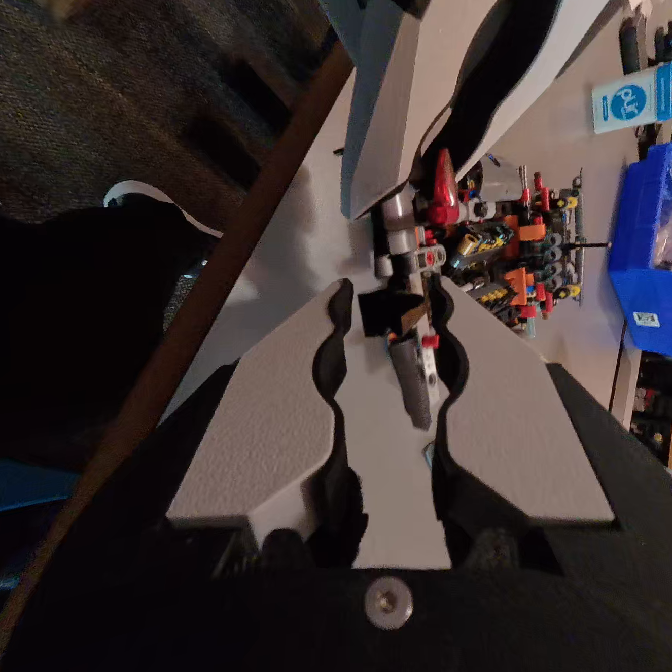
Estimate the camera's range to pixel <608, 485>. 6.3 cm
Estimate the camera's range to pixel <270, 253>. 16.1 cm
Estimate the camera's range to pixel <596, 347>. 48.5 cm
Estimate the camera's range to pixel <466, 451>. 7.1 cm
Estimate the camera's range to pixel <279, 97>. 102.3 cm
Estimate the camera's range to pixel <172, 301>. 90.1 cm
